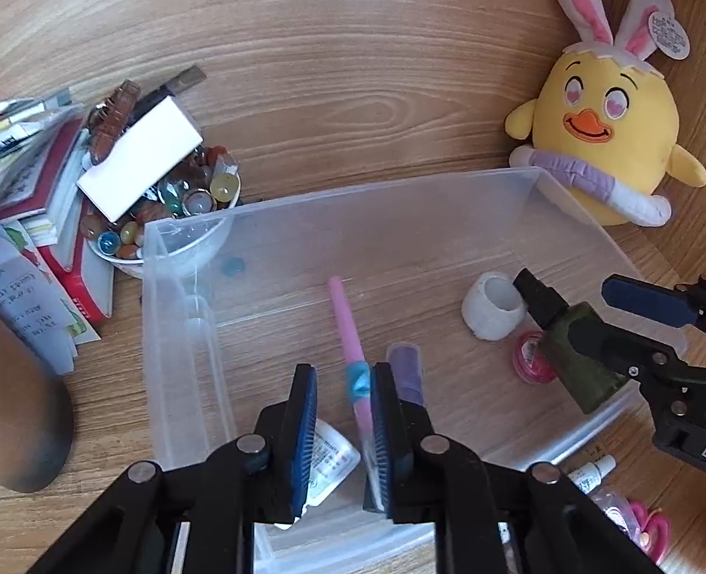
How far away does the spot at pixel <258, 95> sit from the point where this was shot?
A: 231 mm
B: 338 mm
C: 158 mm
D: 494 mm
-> A
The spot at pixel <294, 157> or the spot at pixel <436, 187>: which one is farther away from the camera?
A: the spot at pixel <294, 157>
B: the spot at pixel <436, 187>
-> A
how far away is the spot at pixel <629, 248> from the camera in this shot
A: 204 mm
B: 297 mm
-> B
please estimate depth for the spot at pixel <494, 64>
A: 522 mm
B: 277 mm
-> B
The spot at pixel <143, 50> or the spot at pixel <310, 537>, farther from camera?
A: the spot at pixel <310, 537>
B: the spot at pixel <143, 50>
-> B
